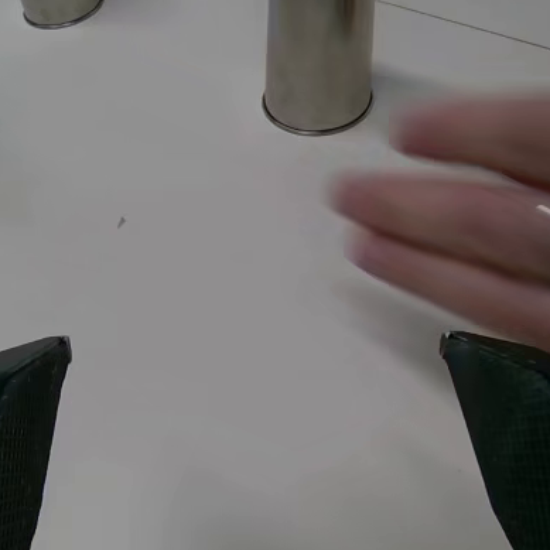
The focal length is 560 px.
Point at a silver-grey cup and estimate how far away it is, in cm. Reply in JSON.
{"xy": [323, 2], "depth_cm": 24.8}
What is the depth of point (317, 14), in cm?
25.3
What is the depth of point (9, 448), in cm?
7.3
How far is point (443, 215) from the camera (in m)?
0.14
